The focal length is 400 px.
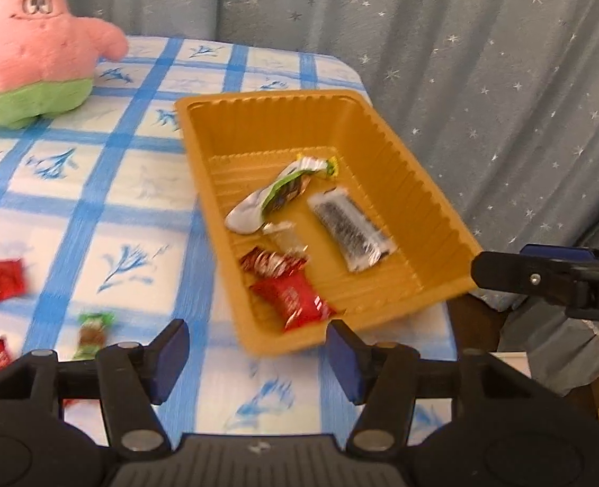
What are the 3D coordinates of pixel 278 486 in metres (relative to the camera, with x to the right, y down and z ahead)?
(-0.002, 0.036, 0.051)

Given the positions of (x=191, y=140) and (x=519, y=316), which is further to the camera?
(x=519, y=316)

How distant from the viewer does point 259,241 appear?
1.170ft

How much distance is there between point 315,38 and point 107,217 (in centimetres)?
54.4

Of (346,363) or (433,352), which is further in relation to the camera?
(433,352)

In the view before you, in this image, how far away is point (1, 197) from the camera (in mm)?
320

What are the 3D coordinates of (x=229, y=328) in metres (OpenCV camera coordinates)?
(-0.054, 0.066, 0.301)

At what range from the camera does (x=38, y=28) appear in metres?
0.314

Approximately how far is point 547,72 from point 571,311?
81.3 cm

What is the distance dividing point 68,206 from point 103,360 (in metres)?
0.309

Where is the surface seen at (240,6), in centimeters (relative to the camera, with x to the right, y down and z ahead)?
(-10.4, -45.6, 65.7)

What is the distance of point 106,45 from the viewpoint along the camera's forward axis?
0.410 metres

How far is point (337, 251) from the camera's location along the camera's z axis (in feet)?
1.208

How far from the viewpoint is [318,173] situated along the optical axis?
0.422 meters

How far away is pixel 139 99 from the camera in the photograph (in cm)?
46.9

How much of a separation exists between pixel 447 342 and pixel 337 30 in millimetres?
602

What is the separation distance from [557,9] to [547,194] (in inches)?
22.85

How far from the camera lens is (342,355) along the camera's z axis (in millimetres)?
114

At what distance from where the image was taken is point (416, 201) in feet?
1.210

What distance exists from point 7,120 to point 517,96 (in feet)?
3.116

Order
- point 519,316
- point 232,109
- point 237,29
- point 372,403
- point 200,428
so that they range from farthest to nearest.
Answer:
1. point 519,316
2. point 237,29
3. point 232,109
4. point 200,428
5. point 372,403

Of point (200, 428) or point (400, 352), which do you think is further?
point (200, 428)

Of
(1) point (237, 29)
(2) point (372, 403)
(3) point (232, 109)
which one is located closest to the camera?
(2) point (372, 403)
